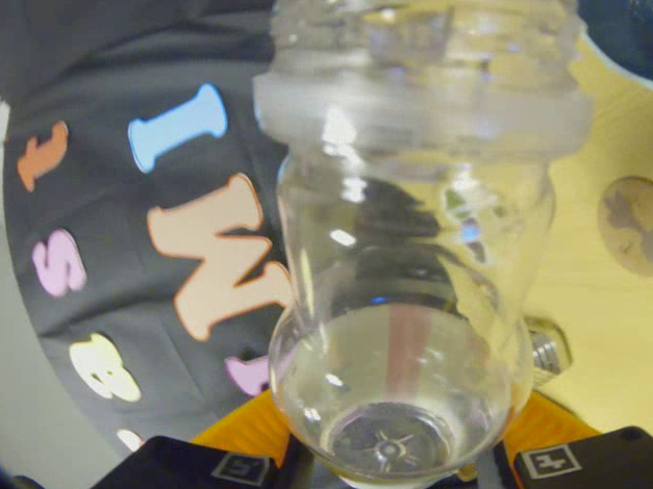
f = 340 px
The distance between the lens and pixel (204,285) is 79 cm.
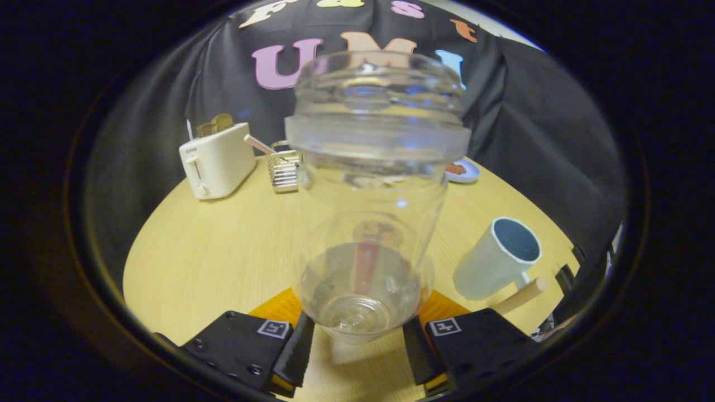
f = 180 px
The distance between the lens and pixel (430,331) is 6 cm.
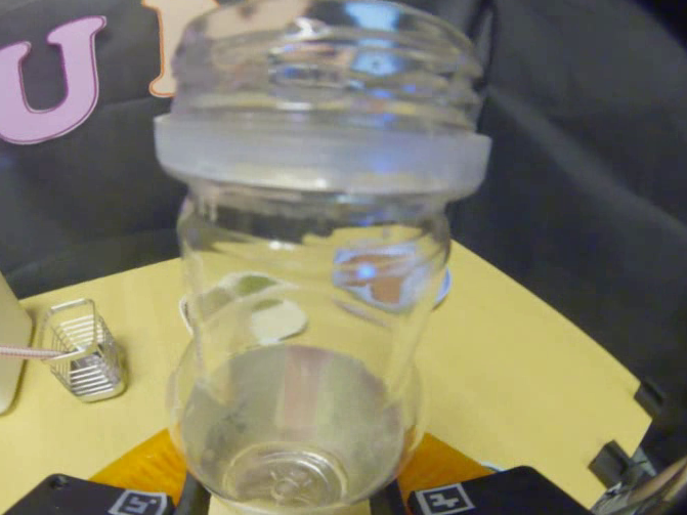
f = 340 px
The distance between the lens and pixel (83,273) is 58 cm.
